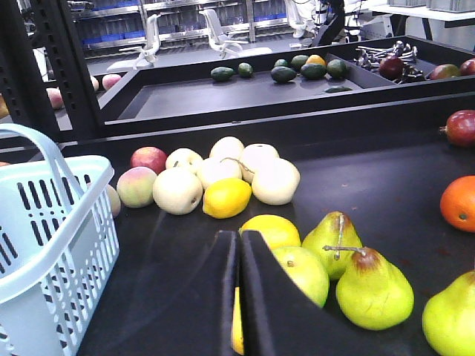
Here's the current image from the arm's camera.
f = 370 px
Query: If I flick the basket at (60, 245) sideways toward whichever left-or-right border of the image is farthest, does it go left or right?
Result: Right.
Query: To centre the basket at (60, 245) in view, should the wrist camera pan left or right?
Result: Left.
